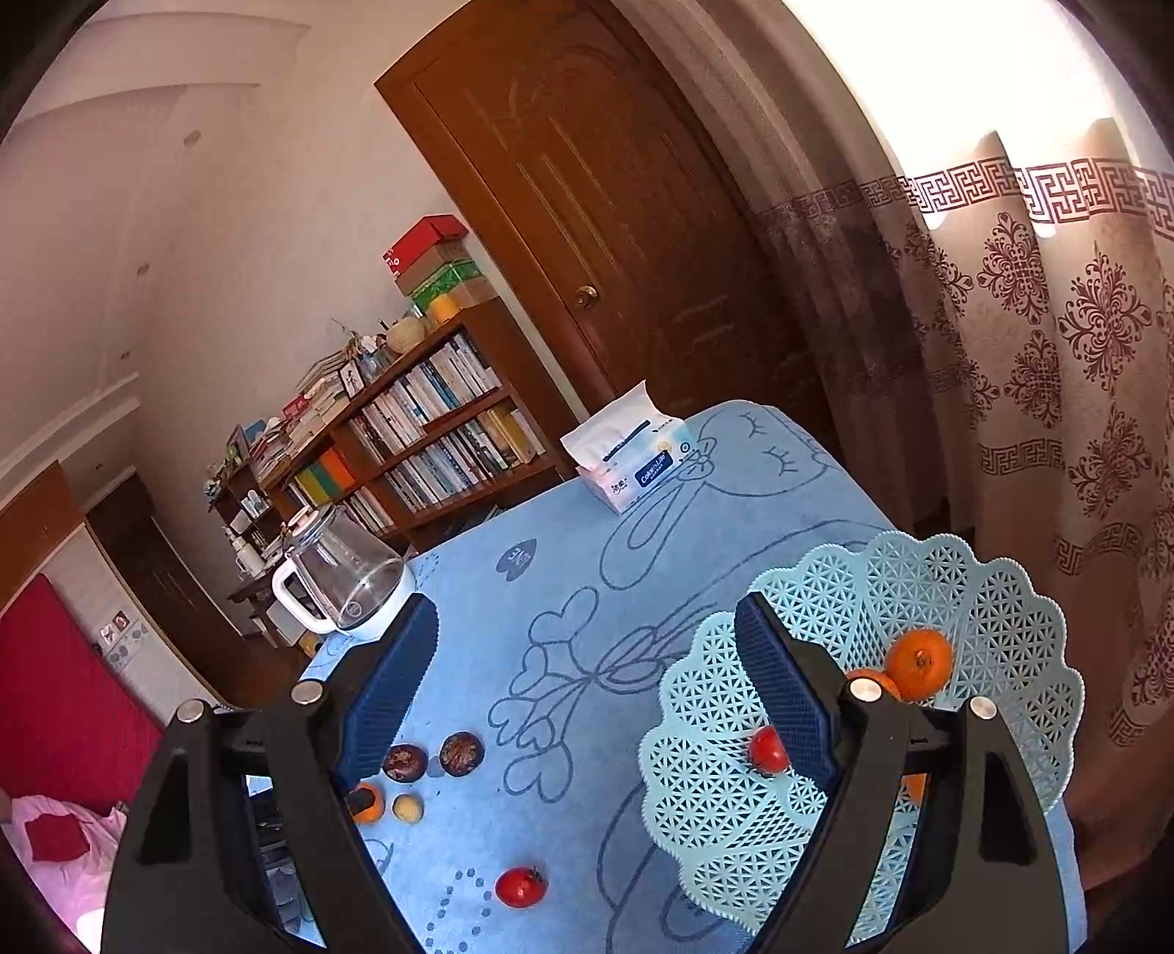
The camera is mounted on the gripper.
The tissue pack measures 12.4 cm across.
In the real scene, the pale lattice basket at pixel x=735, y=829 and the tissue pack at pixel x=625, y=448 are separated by 41.1 cm, point to point.
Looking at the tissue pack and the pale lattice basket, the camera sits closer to the pale lattice basket.
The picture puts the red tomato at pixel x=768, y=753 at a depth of 18.1 cm.
